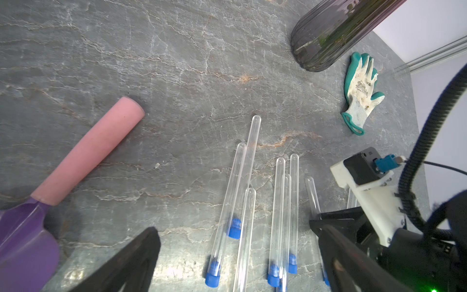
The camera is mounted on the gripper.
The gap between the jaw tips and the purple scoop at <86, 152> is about 6 inches.
